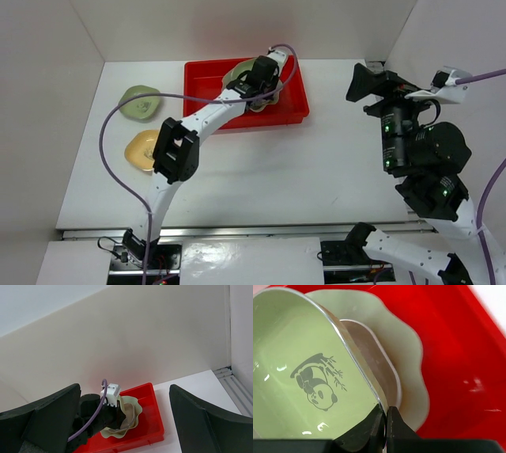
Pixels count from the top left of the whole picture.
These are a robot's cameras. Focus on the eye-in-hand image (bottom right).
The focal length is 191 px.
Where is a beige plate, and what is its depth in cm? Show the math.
Position in the image: (409, 362)
Edges: (342, 289), (428, 400)
Span in the image = √((428 - 342)² + (400 - 289)²) = 140 px
Physical span ≈ 15.7 cm
Distance from the camera = focal length · physical span / span in the image = 191 · 15.7 / 140 = 21.4 cm
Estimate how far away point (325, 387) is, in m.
0.174
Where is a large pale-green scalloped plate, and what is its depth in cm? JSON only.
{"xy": [401, 331], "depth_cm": 21.0}
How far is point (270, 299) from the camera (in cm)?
15.0
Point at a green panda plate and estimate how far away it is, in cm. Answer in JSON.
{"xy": [297, 372], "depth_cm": 18.2}
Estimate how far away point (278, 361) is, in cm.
18.5
